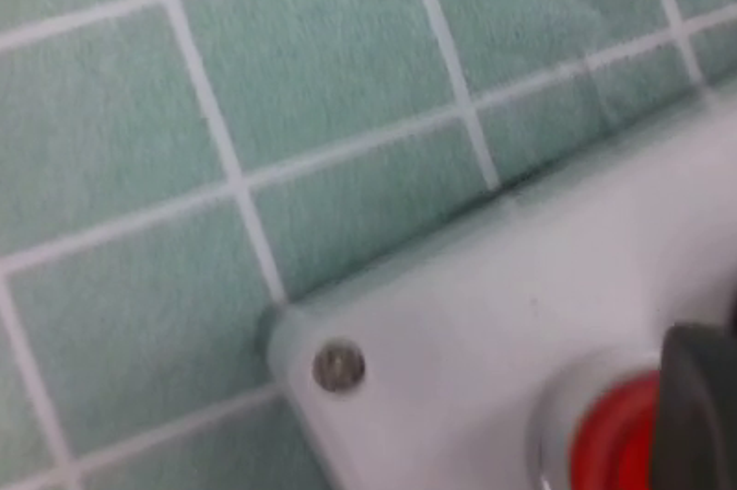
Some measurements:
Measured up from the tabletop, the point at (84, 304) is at 0.0 centimeters.
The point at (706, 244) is 6.5 centimeters above the tabletop.
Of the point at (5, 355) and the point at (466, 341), the point at (466, 341) is higher.
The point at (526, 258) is 6.4 centimeters above the tabletop.
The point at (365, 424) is 6.4 centimeters above the tabletop.
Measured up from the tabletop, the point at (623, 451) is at 8.1 centimeters.
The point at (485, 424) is 6.4 centimeters above the tabletop.
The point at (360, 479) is 6.4 centimeters above the tabletop.
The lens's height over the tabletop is 21.0 centimeters.
